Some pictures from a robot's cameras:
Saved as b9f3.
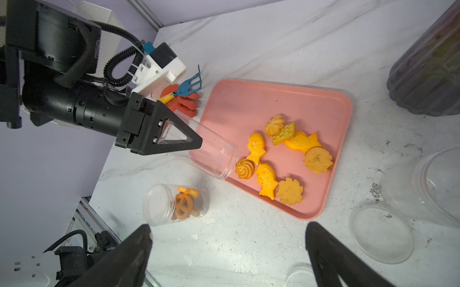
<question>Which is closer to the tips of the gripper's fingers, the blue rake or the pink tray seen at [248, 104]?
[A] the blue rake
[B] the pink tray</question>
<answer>B</answer>
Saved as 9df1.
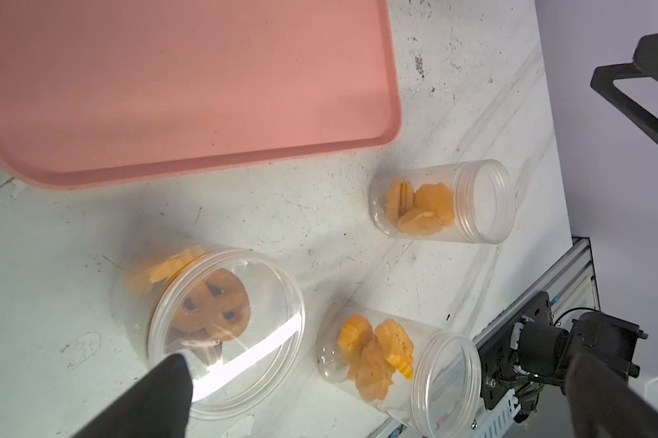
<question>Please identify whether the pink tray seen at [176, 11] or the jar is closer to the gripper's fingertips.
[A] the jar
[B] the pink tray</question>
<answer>A</answer>
